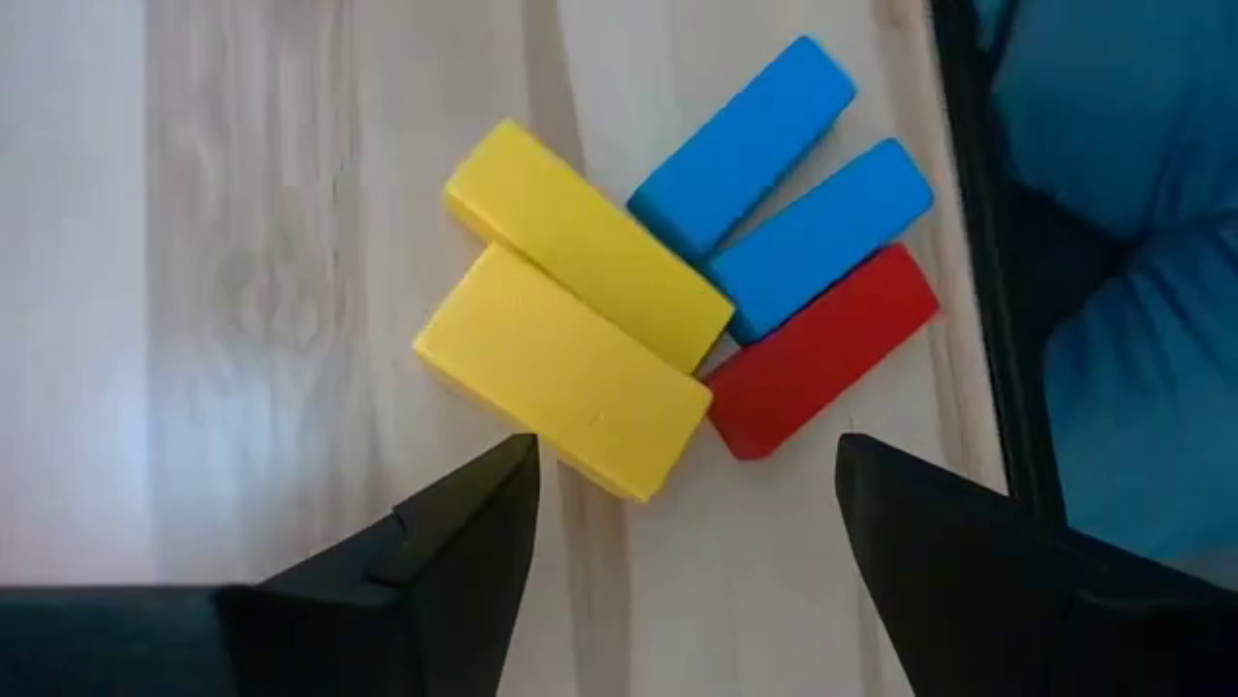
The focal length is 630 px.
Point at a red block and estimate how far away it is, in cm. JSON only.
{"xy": [794, 370], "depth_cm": 16.4}
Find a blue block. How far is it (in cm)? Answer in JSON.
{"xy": [699, 194], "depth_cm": 16.5}
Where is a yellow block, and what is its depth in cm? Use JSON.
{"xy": [517, 194], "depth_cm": 15.0}
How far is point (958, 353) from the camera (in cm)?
19.9
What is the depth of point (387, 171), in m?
0.157
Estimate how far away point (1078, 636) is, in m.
0.053
